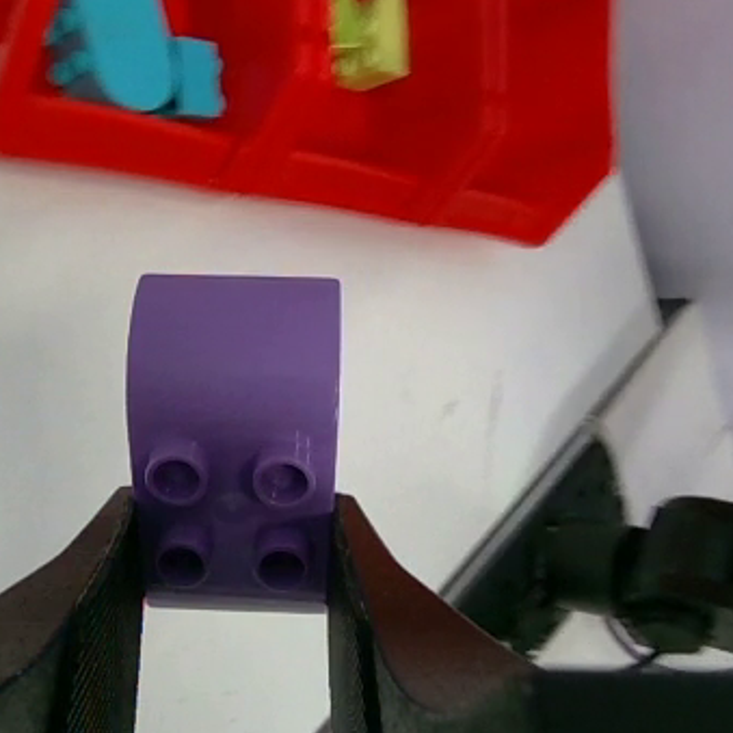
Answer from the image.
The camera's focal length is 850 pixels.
Need to know how long the purple lego is before moving on. (in metres) Digits only.
Answer: 0.054
How wide do my fingers need to spread to hold the purple lego, in metres? Digits only.
Answer: 0.031
Depth reading at the purple lego, in metres? Digits only.
Answer: 0.123
